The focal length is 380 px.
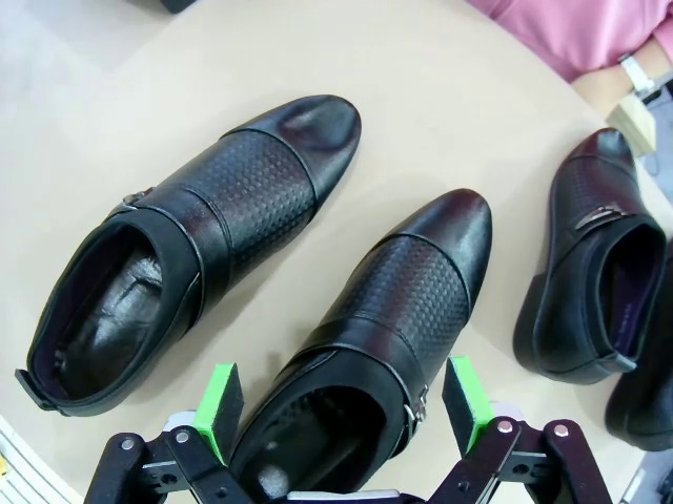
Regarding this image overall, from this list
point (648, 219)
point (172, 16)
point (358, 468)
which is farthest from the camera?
point (172, 16)

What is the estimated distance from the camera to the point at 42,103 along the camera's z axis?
25.0cm

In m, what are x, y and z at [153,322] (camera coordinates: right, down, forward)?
(-0.086, 0.030, 0.163)

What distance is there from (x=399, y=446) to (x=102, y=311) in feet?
0.570

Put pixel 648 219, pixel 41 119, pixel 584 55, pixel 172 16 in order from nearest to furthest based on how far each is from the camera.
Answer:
pixel 648 219 < pixel 41 119 < pixel 172 16 < pixel 584 55

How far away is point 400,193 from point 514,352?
156 millimetres

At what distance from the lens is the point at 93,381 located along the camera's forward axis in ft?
0.533

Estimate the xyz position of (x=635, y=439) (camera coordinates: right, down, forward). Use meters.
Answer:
(0.280, 0.169, 0.248)

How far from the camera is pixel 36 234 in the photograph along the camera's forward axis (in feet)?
0.775

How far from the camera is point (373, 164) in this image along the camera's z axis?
0.284 metres

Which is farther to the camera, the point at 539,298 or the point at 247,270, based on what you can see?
the point at 539,298

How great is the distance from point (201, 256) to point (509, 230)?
0.240 meters

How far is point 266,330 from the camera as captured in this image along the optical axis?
0.255 metres

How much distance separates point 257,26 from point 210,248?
0.745ft

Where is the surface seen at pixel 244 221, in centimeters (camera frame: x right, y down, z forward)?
(-4.9, -2.0, 19.8)

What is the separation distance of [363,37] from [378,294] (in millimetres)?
239

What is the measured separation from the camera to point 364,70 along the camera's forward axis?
0.971ft

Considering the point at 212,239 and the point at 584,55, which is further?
the point at 584,55

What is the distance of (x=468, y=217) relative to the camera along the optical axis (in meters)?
0.249

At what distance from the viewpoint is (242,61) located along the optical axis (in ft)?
0.924

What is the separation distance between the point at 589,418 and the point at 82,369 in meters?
0.400

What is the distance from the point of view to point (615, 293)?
0.240 meters

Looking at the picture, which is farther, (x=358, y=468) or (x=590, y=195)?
(x=590, y=195)
